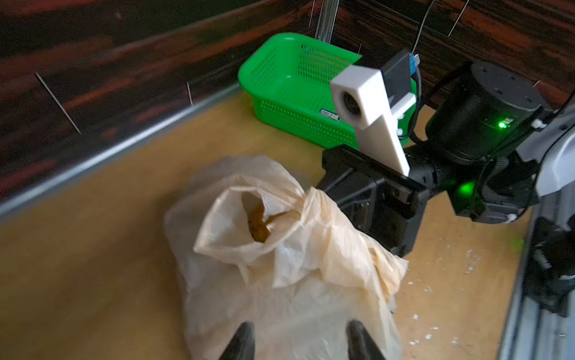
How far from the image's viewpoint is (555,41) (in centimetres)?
50.8

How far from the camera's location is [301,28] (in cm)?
77.3

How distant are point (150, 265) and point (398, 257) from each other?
13.91 inches

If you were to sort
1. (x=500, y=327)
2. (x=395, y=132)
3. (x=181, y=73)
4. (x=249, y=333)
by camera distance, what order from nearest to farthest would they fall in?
(x=249, y=333), (x=395, y=132), (x=500, y=327), (x=181, y=73)

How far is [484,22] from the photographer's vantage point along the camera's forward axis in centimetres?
56.8

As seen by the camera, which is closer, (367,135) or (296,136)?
(367,135)

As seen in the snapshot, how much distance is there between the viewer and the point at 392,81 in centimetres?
16.2

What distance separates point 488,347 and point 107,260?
0.596 metres

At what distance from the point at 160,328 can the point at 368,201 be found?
321mm

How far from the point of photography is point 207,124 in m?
0.558

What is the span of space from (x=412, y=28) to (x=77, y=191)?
0.831 meters

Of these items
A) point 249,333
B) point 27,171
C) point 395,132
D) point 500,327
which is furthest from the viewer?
point 27,171

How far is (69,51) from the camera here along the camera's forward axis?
0.377 meters

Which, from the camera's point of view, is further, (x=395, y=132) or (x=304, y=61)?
(x=304, y=61)

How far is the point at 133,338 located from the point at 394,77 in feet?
1.329

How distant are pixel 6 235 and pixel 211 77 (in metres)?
0.452

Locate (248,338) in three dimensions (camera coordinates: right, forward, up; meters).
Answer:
(-0.013, 0.082, -0.051)

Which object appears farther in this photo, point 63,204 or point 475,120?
point 63,204

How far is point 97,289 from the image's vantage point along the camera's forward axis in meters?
0.348

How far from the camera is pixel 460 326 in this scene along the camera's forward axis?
37.2 centimetres

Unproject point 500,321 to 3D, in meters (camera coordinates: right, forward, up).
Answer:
(0.353, 0.382, -0.220)

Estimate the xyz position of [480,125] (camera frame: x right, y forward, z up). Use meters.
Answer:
(0.155, 0.194, 0.041)

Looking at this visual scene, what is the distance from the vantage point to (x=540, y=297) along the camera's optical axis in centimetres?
40.3
